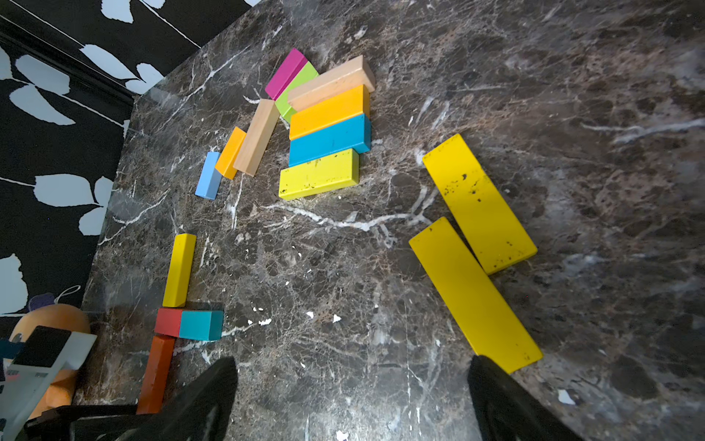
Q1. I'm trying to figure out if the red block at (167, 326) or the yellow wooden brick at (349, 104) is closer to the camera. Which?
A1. The yellow wooden brick.

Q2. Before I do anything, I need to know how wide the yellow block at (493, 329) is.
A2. 3.0 cm.

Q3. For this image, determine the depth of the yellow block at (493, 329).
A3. 14.4 cm.

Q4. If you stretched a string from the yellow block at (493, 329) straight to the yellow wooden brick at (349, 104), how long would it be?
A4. 20.7 cm.

